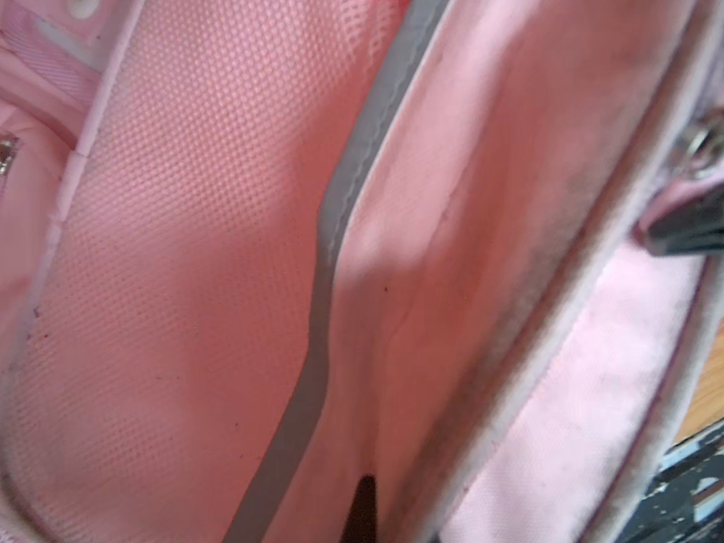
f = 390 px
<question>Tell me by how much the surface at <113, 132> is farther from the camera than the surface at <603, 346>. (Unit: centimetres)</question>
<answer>Roughly 3.0 cm</answer>
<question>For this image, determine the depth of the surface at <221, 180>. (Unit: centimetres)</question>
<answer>Roughly 10.8 cm</answer>
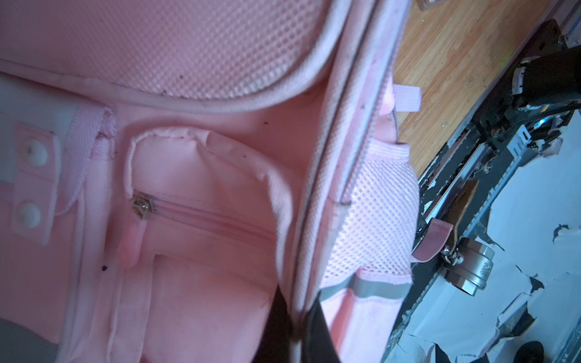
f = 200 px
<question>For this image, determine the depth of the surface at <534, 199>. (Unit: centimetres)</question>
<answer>Roughly 34.6 cm</answer>
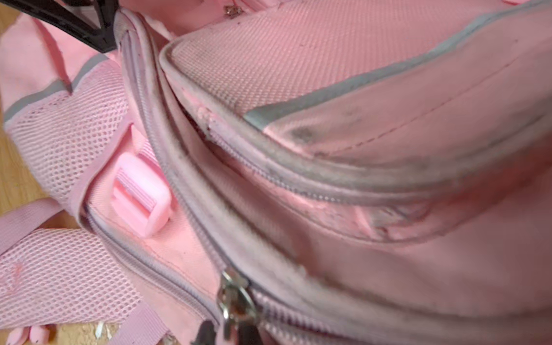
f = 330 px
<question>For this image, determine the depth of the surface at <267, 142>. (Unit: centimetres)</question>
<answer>Roughly 10.6 cm</answer>
